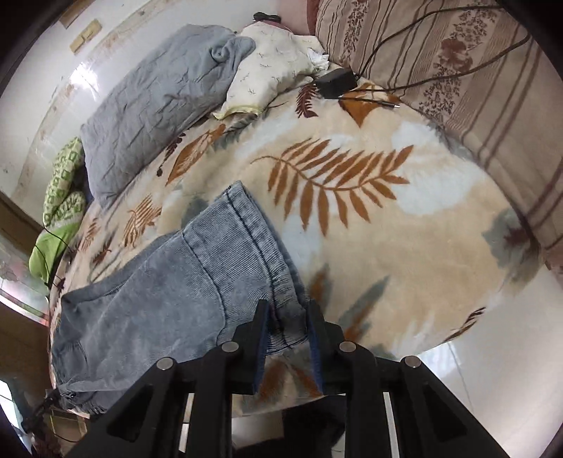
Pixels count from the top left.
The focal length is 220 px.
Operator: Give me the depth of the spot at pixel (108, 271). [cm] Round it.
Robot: 32 centimeters.
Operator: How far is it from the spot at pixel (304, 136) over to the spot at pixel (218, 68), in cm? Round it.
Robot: 31 centimeters.
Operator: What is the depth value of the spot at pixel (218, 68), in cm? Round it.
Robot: 34 centimeters.
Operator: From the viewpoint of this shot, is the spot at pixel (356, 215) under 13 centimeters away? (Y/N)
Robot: N.
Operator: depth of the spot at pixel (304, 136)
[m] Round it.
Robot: 0.26 meters.
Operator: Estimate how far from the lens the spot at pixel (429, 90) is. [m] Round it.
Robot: 0.18 meters.
